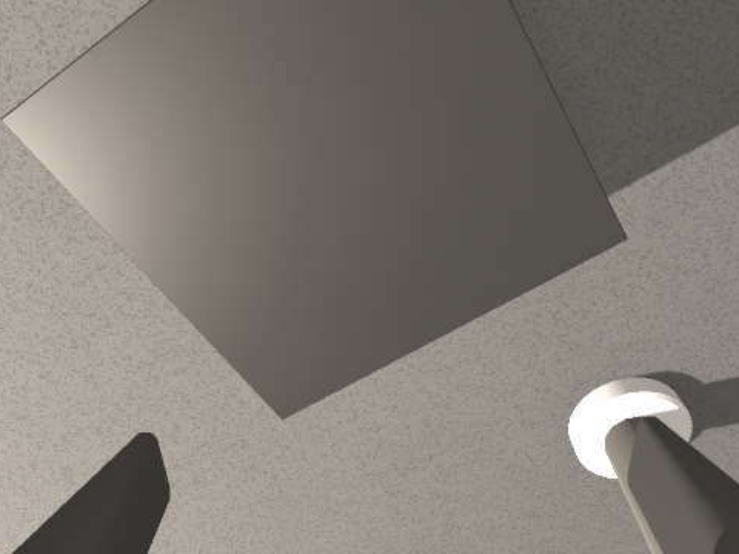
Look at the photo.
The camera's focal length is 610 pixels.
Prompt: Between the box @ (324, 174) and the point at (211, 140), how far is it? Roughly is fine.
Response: 2 inches

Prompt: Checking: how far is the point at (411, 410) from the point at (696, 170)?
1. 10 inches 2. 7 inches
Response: 1.

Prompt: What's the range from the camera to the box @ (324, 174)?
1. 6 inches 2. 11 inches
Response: 2.

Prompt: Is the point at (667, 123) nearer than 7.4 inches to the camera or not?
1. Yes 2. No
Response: 2.

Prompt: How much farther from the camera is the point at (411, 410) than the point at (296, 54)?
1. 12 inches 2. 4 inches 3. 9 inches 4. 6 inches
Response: 3.

